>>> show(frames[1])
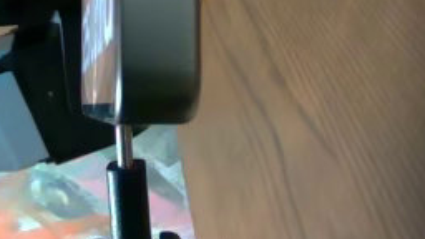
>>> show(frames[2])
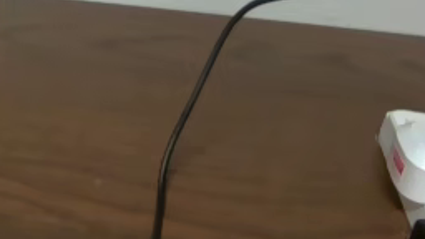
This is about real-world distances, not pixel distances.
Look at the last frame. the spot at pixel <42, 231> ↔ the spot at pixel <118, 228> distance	1.8 inches
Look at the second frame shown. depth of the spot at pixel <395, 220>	14.2 inches
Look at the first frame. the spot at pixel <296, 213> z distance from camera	17.8 inches
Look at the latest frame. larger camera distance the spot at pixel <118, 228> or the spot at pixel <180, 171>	the spot at pixel <180, 171>
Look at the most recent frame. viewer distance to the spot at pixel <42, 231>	12.5 inches
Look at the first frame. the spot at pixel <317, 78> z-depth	17.7 inches
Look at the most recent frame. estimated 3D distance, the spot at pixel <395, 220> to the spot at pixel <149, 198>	6.0 inches
